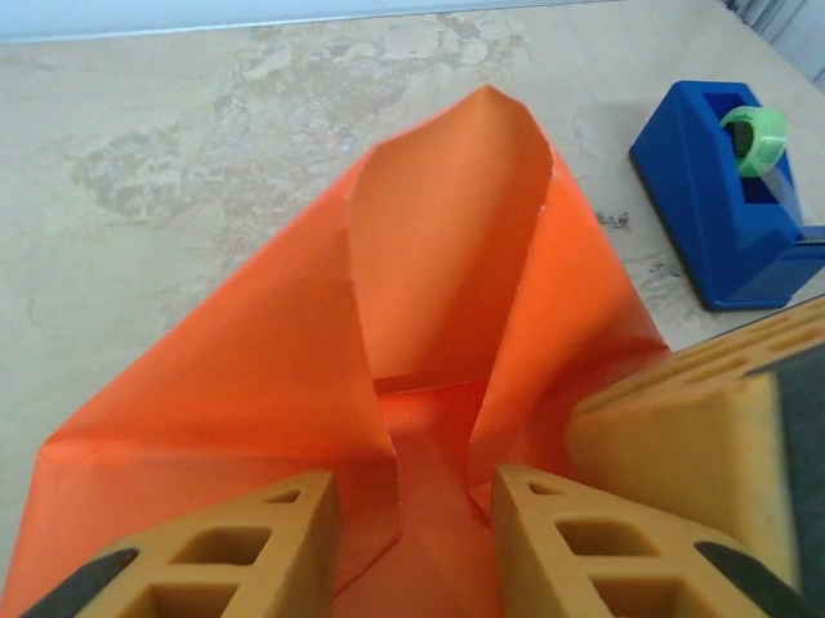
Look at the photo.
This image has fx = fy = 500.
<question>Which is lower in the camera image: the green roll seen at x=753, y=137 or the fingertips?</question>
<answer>The fingertips.</answer>
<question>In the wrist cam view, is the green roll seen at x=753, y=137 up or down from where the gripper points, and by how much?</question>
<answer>Up 3.0 cm.</answer>
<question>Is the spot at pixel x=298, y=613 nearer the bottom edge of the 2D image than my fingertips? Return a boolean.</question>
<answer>True.</answer>
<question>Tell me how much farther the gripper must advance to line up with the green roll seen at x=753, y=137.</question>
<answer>26.0 cm.</answer>
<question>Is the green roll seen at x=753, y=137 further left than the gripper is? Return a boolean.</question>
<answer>False</answer>
